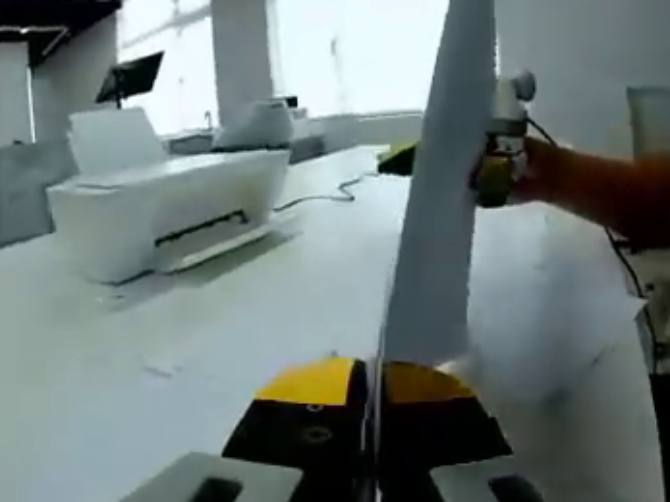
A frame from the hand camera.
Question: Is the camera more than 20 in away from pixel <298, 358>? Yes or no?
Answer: No.

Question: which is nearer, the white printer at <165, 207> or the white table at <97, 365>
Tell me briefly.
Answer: Should be the white table.

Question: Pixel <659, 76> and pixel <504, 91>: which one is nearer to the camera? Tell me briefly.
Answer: Pixel <504, 91>, it seems.

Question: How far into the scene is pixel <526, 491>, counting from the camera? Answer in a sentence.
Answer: It's 2.2 in away.

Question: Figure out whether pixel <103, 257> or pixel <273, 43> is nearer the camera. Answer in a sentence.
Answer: Pixel <103, 257> is closer to the camera.

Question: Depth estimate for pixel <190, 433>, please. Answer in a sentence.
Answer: Pixel <190, 433> sits about 10.7 in away.

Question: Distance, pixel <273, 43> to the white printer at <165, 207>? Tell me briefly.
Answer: Just about 109.0 in.

